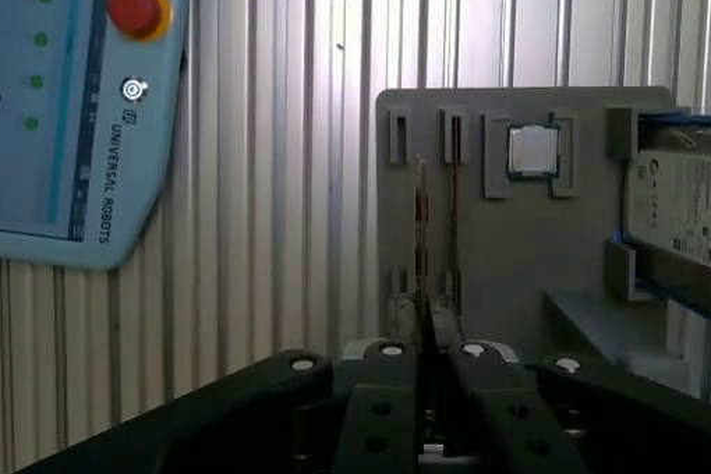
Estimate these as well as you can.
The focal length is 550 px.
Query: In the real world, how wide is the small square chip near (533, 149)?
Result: 3.3 cm
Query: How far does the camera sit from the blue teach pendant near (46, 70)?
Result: 35.7 cm
